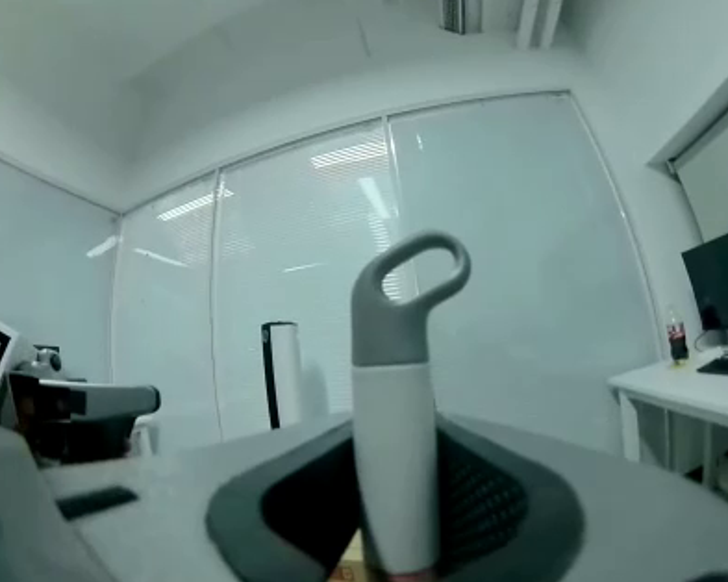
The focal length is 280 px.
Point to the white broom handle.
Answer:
[391,390]

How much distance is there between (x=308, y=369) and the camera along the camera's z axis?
1343 mm

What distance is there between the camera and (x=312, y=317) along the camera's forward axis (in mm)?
1373

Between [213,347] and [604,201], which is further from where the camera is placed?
[213,347]

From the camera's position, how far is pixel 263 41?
1864 mm

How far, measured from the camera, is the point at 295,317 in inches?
55.05

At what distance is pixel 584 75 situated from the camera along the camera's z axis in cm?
110.2

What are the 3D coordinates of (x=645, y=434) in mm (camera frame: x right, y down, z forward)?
(1255, 694, 816)

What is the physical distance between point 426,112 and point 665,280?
1540 millimetres

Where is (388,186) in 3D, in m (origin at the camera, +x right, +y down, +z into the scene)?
(0.113, -0.531, 1.358)

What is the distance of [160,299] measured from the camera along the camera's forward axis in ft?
5.578

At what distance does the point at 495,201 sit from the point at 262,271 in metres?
1.251

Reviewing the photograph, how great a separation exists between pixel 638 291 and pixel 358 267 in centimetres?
136.2

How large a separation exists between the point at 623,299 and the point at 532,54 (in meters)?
1.582

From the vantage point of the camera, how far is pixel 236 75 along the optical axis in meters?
1.860

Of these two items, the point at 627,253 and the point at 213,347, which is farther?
the point at 213,347

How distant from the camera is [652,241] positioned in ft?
2.974

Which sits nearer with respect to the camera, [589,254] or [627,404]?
[627,404]
